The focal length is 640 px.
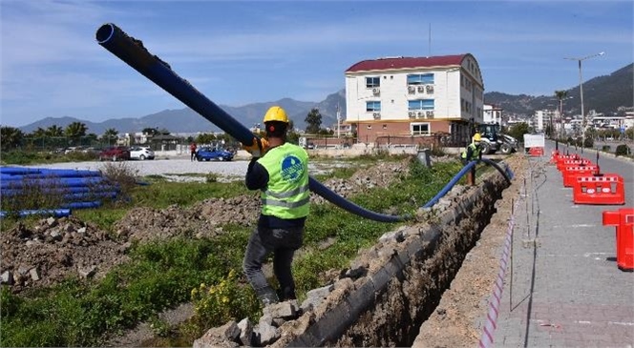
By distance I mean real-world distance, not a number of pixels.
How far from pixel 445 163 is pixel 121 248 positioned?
24873 mm

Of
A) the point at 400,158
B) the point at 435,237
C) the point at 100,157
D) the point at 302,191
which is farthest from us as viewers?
the point at 100,157

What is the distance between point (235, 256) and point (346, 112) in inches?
2109

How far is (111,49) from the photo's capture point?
3865 millimetres

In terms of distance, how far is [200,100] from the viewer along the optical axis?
4.65 meters

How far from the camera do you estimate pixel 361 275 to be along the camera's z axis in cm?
609

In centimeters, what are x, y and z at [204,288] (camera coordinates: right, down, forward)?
(-123, 125, 697)

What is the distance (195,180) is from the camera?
25.9m

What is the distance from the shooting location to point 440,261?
862cm

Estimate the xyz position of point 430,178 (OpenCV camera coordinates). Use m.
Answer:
(4.12, 0.17, 23.17)

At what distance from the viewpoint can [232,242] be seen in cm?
1041

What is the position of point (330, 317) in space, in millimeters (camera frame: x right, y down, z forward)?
(106, 1101, 4859)

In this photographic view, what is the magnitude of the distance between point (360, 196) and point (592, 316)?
418 inches

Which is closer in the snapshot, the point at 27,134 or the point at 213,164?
the point at 213,164

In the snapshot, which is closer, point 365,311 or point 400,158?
point 365,311

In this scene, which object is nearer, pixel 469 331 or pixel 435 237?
pixel 469 331

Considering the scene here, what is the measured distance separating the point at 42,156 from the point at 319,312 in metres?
50.0

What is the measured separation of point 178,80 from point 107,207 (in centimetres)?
1303

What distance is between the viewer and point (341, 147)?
52.1 m

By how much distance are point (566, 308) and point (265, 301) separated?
363cm

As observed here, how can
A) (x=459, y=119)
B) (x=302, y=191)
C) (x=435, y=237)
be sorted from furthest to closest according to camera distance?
(x=459, y=119) → (x=435, y=237) → (x=302, y=191)

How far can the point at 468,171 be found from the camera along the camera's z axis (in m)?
17.8

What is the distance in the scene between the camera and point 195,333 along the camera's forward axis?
232 inches
